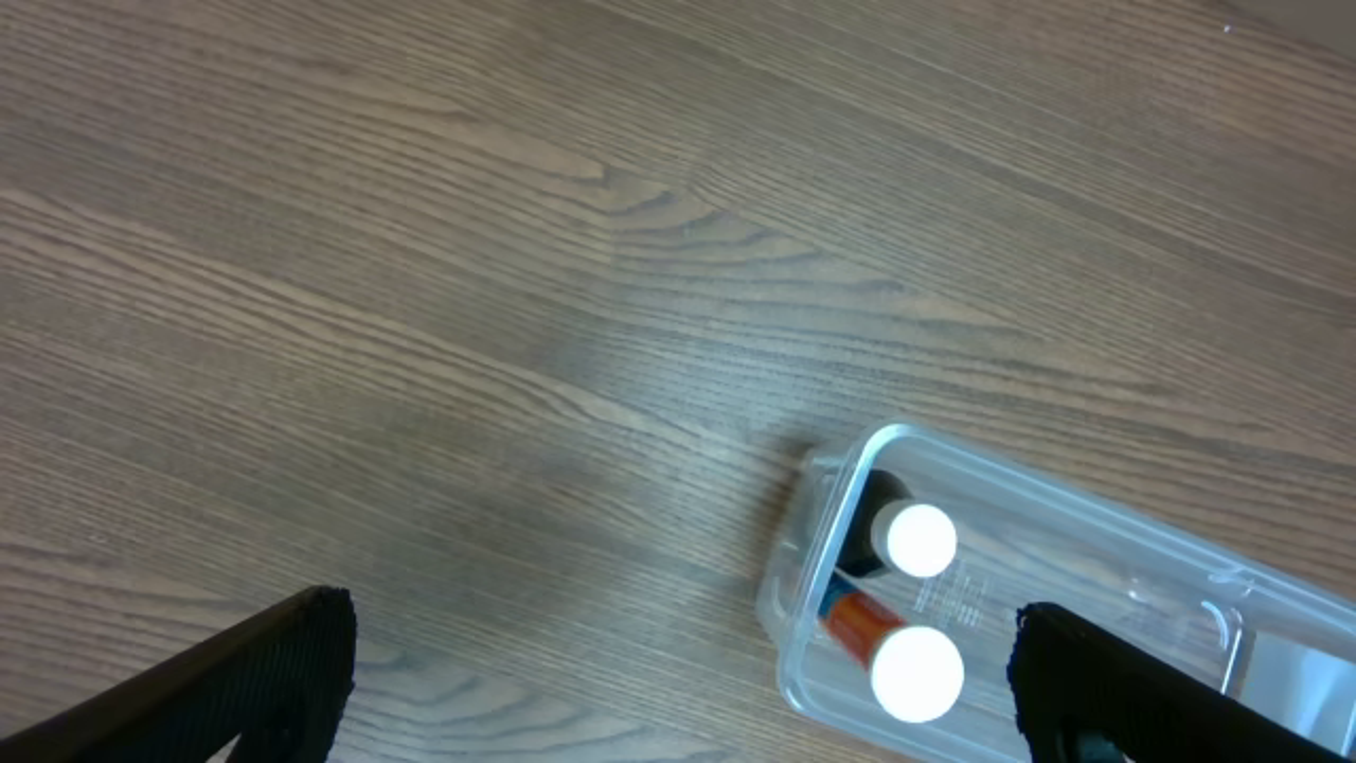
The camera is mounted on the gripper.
[request] How wide must the gripper open to fit around the white cap at (916, 666)?
[reply] 1.3in
[request] Looking at this photo, what's the depth of the white cap at (916, 666)?
[reply] 9.8in
